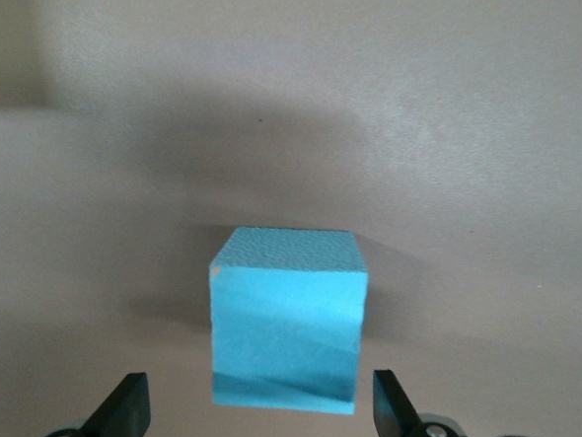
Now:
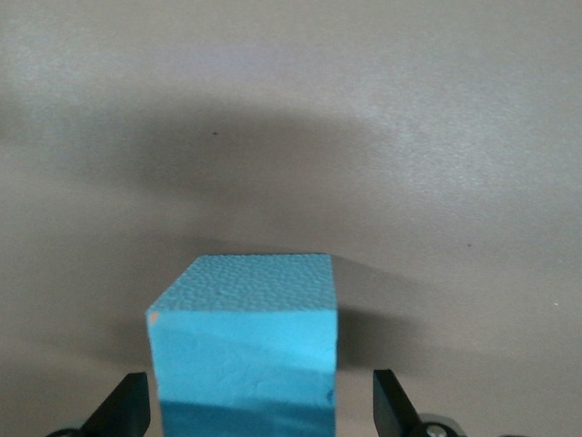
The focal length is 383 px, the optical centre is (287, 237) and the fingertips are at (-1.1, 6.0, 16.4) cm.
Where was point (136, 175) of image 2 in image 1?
[186, 152]
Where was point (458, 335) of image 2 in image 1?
[456, 310]
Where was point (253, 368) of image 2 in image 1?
[294, 318]
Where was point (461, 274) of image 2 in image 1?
[462, 256]
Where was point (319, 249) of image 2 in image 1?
[342, 227]
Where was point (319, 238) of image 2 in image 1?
[341, 218]
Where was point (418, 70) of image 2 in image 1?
[441, 78]
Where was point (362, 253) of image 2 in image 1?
[379, 232]
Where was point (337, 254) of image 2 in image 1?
[358, 232]
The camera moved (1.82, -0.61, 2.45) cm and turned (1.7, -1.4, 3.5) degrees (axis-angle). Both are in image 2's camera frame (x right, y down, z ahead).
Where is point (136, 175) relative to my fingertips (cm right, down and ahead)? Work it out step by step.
Same point in image 1: (186, 152)
Lens distortion: small
With the camera's turn undone = (186, 152) rotated by (-1.7, 1.4, -3.5) degrees = (192, 170)
Shift in x = 192 - 136 = 56 px
Pixels from centre = 192 - 287 = -95 px
Depth = (focal length × move right - pixels from centre × move ahead) / shift = (383 × 1.82 - (-95) × 2.45) / 56 = (697.06 - (-232.75)) / 56 = 929.81 / 56 = 16.6 cm
Right of the camera = (x - centre x) × depth / focal length = (136 - 287) × 16.6 / 383 = -6.5 cm
Down from the camera = (y - centre y) × depth / focal length = (175 - 237) × 16.6 / 383 = -2.7 cm
From the fingertips = (right, down, depth) - fingertips = (-6.5, -2.7, 16.6) - (-1.1, 6.0, 16.4) = (-5.4, -8.7, 0.2) cm
Would closing now pinch that exact spot? no
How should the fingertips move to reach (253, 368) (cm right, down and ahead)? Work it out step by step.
Same point in image 1: (294, 318)
Lens distortion: small
With the camera's turn undone = (294, 318) rotated by (-1.7, 1.4, -3.5) degrees = (309, 329)
Shift in x = 309 - 253 = 56 px
Pixels from centre = 309 - 287 = 22 px
Depth = (focal length × move right - pixels from centre × move ahead) / shift = (383 × 1.82 - 22 × 2.45) / 56 = (697.06 - 53.9) / 56 = 643.16 / 56 = 11.5 cm
Right of the camera = (x - centre x) × depth / focal length = (253 - 287) × 11.5 / 383 = -1.0 cm
Down from the camera = (y - centre y) × depth / focal length = (368 - 237) × 11.5 / 383 = 3.9 cm
From the fingertips = (right, down, depth) - fingertips = (-1.0, 3.9, 11.5) - (-1.1, 6.0, 16.4) = (0.1, -2.1, -4.9) cm
Would closing now pinch that exact spot? no
